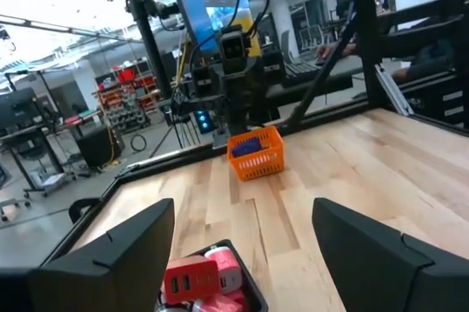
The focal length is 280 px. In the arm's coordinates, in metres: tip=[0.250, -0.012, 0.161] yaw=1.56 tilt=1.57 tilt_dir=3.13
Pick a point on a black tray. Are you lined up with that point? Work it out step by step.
Black tray: pixel (254, 295)
Where the gripper would land if lowered straight down: below the picture
Error right in the picture ~ -0.025 m
Error up in the picture ~ 0.091 m
Picture right, in the arm's axes = (cos(yaw), sin(yaw)) = (cos(1.56), sin(1.56)) = (0.011, 1.000)
Picture up, in the arm's axes = (-sin(yaw), cos(yaw)) = (-1.000, 0.011)
Move = error right * picture right + error up * picture up = -0.025 * (0.011, 1.000) + 0.091 * (-1.000, 0.011) = (-0.091, -0.024) m
New position = tip + move = (0.250, -0.012) + (-0.091, -0.024) = (0.159, -0.036) m
Distance to move = sqrt((-0.091)**2 + (-0.024)**2) = 0.094 m
Lined up (within 0.02 m)? 0.094 >= 0.02, so no
